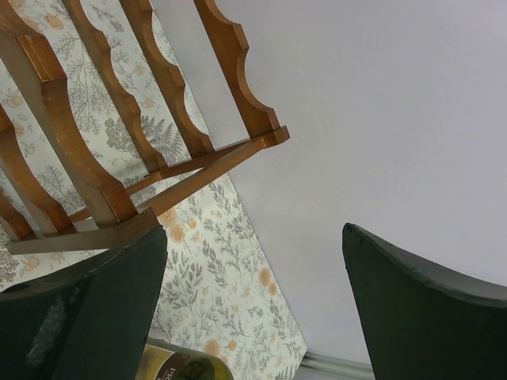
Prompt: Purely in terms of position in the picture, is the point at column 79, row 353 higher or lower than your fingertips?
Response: lower

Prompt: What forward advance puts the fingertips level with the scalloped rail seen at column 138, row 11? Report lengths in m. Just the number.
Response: 0.333

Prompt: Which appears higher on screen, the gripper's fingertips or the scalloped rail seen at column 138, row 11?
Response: the scalloped rail seen at column 138, row 11

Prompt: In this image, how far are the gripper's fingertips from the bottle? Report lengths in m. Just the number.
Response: 0.264

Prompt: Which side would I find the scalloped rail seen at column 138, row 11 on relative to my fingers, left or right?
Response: left

